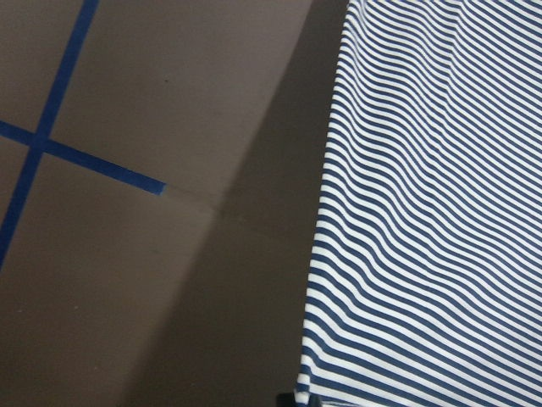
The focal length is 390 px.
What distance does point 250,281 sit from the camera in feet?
0.957

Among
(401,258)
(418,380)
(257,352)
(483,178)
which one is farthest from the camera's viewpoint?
(257,352)

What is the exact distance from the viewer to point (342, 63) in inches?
9.60

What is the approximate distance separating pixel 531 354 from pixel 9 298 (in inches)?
14.02

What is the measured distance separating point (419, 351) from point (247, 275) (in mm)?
126

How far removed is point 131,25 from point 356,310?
245mm

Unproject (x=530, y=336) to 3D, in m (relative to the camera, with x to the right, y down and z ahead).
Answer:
(0.165, 0.083, 0.249)

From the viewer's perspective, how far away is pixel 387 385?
0.209 meters

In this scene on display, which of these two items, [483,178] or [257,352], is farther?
[257,352]

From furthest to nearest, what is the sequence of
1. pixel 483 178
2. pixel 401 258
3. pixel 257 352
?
pixel 257 352
pixel 483 178
pixel 401 258

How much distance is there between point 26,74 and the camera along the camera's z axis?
278 millimetres

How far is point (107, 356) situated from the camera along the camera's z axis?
0.952 feet

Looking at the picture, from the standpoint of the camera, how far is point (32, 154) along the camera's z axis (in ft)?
0.918

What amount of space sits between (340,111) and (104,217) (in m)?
0.181

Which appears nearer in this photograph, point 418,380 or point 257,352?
point 418,380

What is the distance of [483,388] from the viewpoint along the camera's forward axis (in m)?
0.232

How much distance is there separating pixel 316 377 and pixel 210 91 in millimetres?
202

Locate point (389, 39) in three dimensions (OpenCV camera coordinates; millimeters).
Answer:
(82, -115, 273)

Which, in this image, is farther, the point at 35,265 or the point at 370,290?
the point at 35,265

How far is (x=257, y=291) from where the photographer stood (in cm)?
29.2

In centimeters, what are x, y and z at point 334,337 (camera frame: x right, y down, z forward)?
(3.2, 6.8, 20.4)

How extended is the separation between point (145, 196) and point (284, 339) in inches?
5.80

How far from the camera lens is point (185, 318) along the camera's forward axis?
11.45 inches
